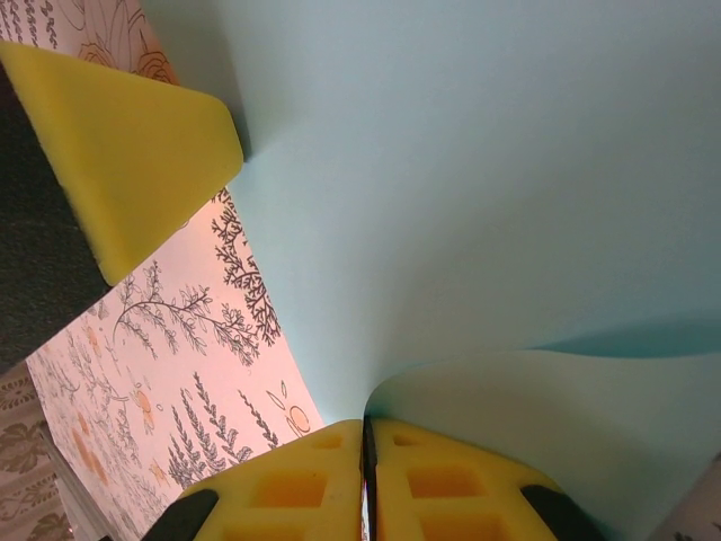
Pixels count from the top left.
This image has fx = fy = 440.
What's the distance between point (x=19, y=221) and point (x=614, y=382), in m?
=> approx. 0.083 m
From the camera, how far is point (x=614, y=382), in m?
=> approx. 0.056 m
Please report the distance between the lens and point (x=488, y=204). [m]
=> approx. 0.062 m
What's the 3D distance point (x=419, y=390) to point (x=180, y=98), in m?
=> approx. 0.068 m
How far from the camera would you say point (x=359, y=500) is, in m?
=> approx. 0.060 m
Tell which is farther away: point (x=419, y=390) or point (x=19, y=221).
=> point (x=419, y=390)
At what distance from the camera does point (x=401, y=486) appear, in m?
=> approx. 0.063 m
